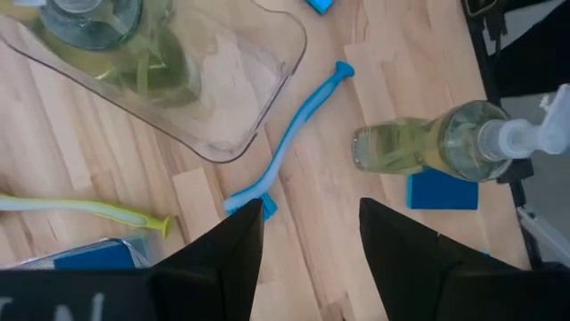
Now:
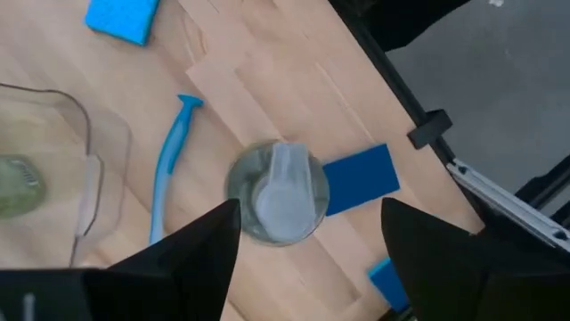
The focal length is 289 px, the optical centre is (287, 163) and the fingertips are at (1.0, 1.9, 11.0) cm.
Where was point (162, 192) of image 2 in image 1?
[294, 135]
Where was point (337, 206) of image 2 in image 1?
[419, 203]
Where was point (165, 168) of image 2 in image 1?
[305, 116]
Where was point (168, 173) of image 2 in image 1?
[304, 121]
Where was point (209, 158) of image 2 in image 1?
[335, 123]
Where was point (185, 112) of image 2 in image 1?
[338, 77]
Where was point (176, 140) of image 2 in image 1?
[322, 96]
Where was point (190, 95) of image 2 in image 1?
[349, 65]
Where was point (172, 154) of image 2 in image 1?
[313, 107]
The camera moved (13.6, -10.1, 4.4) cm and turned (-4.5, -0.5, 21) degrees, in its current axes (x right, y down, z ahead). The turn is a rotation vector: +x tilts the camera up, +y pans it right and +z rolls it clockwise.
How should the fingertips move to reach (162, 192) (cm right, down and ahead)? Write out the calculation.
In image 1: (294, 135)
Lens distortion: small
Corrected for the turn = (294, 135) rotated by (4.5, 0.5, -21) degrees = (282, 111)
Disparity in x = 282 - 162 = 120 px
Pixels from centre = 282 - 287 = -5 px
Depth = (focal length × move right - pixels from centre × move ahead) / disparity = (289 × 13.6 - (-5) × 4.4) / 120 = (3930.4 - (-22)) / 120 = 3952.4 / 120 = 32.9 cm
Right of the camera = (x - centre x) × depth / focal length = (162 - 287) × 32.9 / 289 = -14.2 cm
Down from the camera = (y - centre y) × depth / focal length = (192 - 163) × 32.9 / 289 = 3.3 cm
From the fingertips = (right, down, depth) - fingertips = (-14.2, 3.3, 32.9) - (1.0, 1.9, 11.0) = (-15.2, 1.4, 21.9) cm
If I closed now, would that point be between the fingertips? no
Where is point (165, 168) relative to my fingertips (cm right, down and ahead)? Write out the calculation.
In image 1: (305, 116)
Lens distortion: small
Corrected for the turn = (305, 116) rotated by (4.5, 0.5, -21) degrees = (285, 89)
Disparity in x = 285 - 165 = 120 px
Pixels from centre = 285 - 287 = -2 px
Depth = (focal length × move right - pixels from centre × move ahead) / disparity = (289 × 13.6 - (-2) × 4.4) / 120 = (3930.4 - (-8.8)) / 120 = 3939.2 / 120 = 32.8 cm
Right of the camera = (x - centre x) × depth / focal length = (165 - 287) × 32.8 / 289 = -13.8 cm
Down from the camera = (y - centre y) × depth / focal length = (168 - 163) × 32.8 / 289 = 0.6 cm
From the fingertips = (right, down, depth) - fingertips = (-13.8, 0.6, 32.8) - (1.0, 1.9, 11.0) = (-14.8, -1.3, 21.8) cm
If I closed now, would that point be between the fingertips? no
